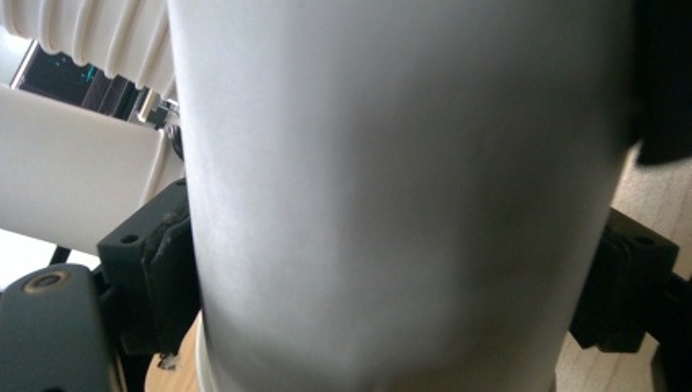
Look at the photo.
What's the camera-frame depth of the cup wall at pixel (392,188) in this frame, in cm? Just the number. 4.5
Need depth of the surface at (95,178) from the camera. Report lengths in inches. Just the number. 7.0
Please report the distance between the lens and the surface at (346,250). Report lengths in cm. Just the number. 4.9
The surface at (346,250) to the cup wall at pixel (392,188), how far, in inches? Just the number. 0.4
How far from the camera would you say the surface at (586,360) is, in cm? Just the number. 12.8
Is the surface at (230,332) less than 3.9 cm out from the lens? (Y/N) N
